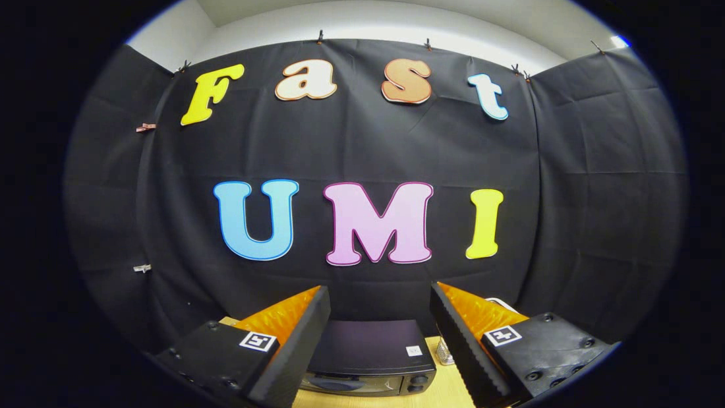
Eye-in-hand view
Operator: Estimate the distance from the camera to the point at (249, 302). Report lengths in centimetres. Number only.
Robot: 62.5
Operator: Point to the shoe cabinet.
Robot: No shoe cabinet visible
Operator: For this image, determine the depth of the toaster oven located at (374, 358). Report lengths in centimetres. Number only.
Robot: 32.4
